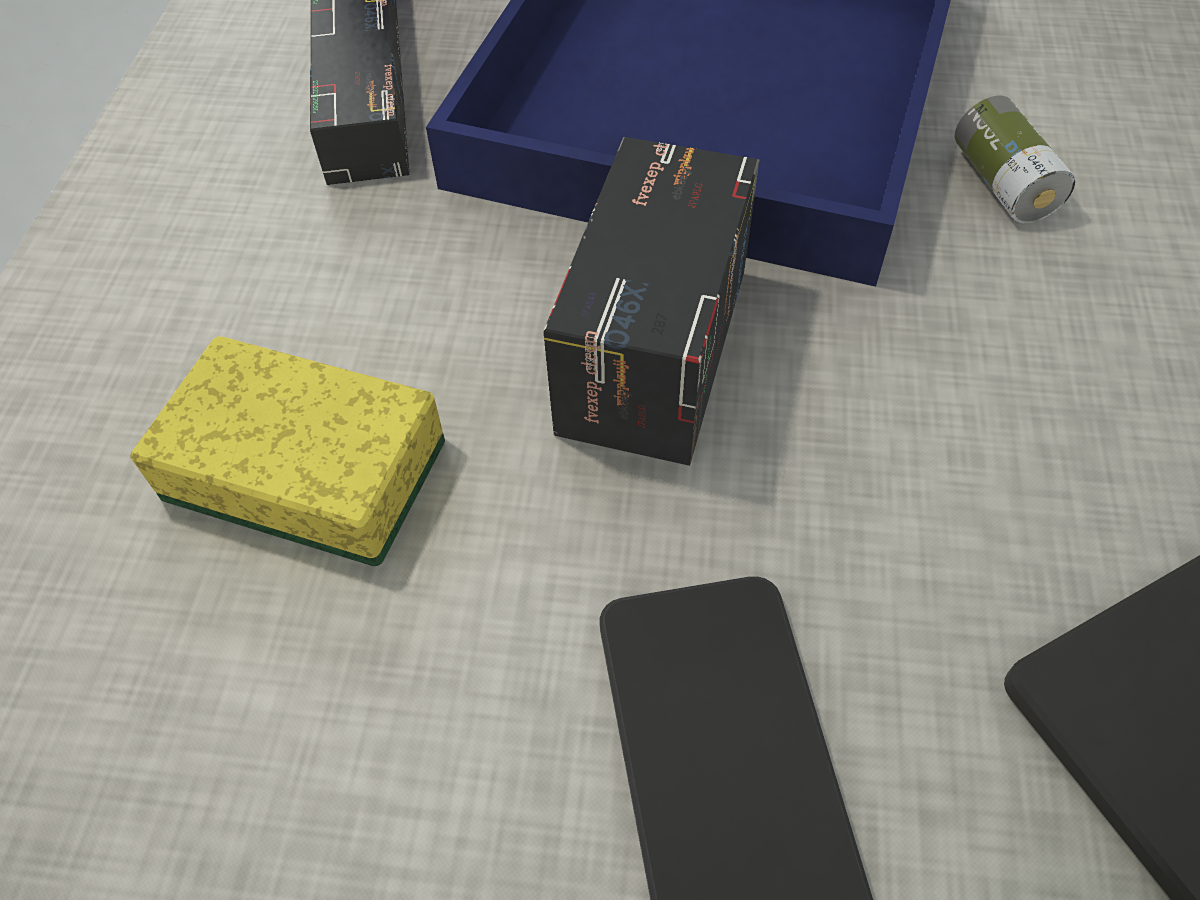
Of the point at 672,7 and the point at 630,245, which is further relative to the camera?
the point at 672,7

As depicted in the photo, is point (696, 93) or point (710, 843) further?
point (696, 93)

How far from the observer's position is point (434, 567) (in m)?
0.41

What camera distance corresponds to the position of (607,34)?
2.000ft

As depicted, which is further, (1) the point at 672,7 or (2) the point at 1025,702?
(1) the point at 672,7

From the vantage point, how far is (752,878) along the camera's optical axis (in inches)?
13.19

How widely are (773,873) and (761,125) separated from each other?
390 millimetres

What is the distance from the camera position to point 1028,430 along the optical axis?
1.457 ft

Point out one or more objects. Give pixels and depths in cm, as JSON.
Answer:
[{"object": "sponge", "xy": [293, 449], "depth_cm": 40.5}]

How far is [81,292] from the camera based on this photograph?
19.79 inches

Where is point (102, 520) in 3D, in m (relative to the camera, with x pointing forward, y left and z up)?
(0.428, 0.209, -0.030)

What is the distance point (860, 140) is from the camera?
1.806ft

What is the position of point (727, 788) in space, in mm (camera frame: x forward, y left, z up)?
(352, -44, -117)

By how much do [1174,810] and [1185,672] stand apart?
52 mm

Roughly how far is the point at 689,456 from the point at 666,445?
0.01 meters

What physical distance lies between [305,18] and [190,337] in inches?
10.21

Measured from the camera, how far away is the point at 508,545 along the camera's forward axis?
16.42 inches

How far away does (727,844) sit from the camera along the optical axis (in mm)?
341
